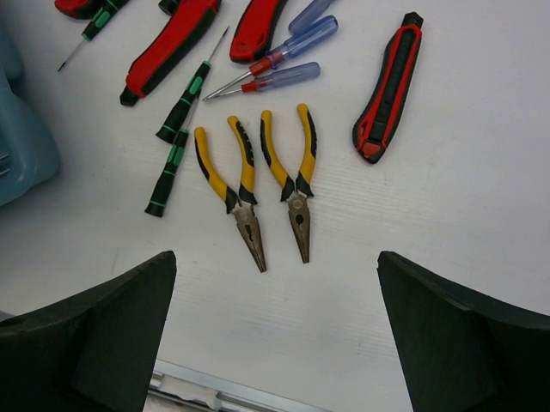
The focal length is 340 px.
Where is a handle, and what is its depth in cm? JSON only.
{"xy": [375, 128], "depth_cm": 33.1}
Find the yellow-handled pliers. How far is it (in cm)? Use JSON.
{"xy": [296, 192], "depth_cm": 34.6}
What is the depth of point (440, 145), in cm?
34.2
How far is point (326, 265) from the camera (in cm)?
34.4
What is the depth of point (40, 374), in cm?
6.6
